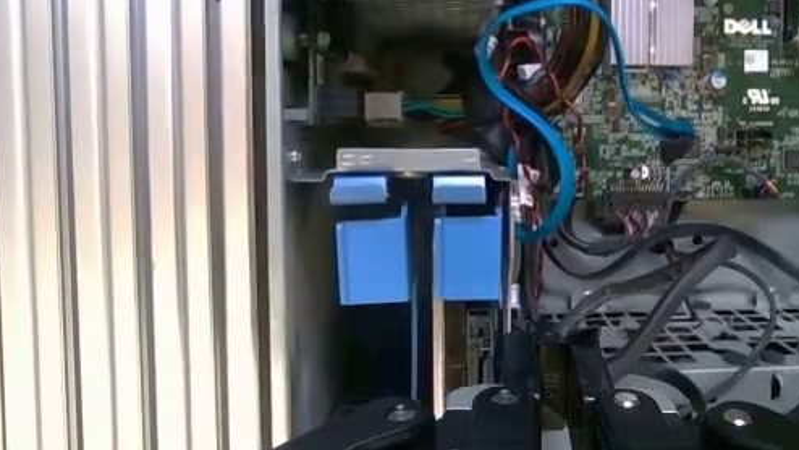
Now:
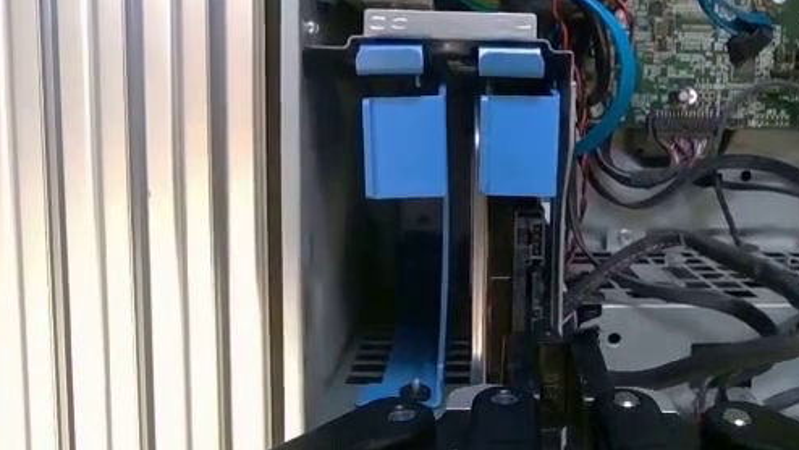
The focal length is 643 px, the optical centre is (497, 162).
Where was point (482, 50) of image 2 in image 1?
[436, 179]
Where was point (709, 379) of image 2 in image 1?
hidden
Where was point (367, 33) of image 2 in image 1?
[340, 167]
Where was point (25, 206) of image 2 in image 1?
[40, 281]
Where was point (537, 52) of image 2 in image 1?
[481, 181]
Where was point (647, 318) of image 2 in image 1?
hidden
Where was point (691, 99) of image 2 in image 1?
[643, 175]
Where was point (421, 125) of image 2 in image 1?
[385, 243]
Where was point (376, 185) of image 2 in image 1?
[348, 295]
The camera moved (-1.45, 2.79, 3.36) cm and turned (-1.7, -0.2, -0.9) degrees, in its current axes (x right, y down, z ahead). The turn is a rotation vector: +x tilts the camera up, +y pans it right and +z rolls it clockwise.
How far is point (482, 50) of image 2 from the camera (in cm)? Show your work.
In image 1: (436, 179)
Lens distortion: small
Corrected for the turn = (436, 179) rotated by (1.7, 0.2, 0.9) degrees = (438, 159)
Disparity in y = 159 - 50 = 109 px
Pixels from centre = 159 - 162 = -3 px
Depth = (focal length * move down - pixels from centre * move ahead) / disparity = (643 * 2.79 - (-3) * 3.36) / 109 = (1793.97 - (-10.08)) / 109 = 1804.05 / 109 = 16.6 cm
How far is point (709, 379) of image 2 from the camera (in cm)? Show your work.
In image 1: hidden, so can't triangulate
Estimated depth ~ 23.2 cm
